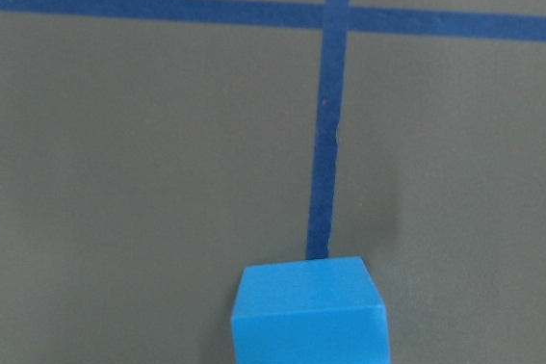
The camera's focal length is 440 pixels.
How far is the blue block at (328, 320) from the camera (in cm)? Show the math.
Physical size ≈ 4.5 cm
Endpoints: (231, 320), (386, 320)
Apparent size = 386 - 231 = 155 px
Distance = focal length * physical size / apparent size = 440 * 4.5 / 155 = 12.8 cm
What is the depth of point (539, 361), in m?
0.18
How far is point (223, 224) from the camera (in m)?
0.19
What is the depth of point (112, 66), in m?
0.18
